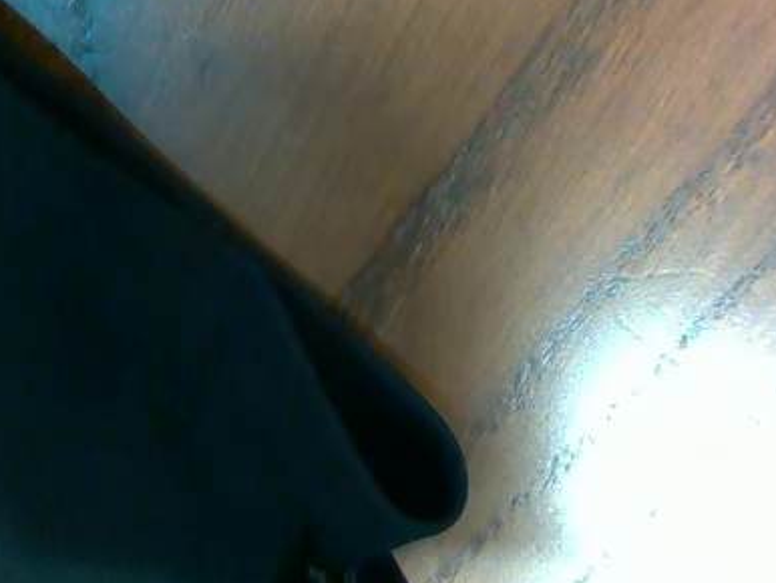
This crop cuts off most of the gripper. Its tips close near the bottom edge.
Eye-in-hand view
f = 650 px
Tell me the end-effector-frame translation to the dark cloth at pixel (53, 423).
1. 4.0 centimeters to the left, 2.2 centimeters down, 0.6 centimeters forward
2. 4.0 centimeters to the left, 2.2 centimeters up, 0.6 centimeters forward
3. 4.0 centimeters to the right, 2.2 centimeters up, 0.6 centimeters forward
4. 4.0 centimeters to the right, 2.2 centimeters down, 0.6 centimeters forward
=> 2. 4.0 centimeters to the left, 2.2 centimeters up, 0.6 centimeters forward
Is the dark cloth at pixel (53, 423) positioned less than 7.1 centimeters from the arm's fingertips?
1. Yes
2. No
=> 1. Yes
